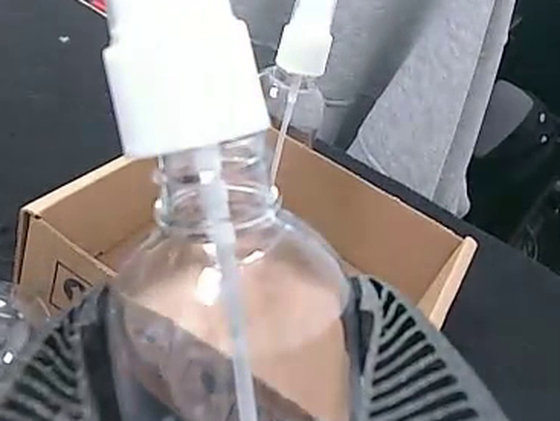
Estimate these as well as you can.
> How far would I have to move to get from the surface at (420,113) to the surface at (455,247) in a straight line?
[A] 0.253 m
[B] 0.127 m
A
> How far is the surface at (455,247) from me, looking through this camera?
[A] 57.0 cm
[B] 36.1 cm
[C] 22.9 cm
B
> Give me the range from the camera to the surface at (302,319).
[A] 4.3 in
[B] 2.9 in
A
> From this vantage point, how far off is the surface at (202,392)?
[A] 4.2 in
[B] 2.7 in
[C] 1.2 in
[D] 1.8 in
A
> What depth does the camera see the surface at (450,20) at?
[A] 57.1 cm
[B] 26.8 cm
A
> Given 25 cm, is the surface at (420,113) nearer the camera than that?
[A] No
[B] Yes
A
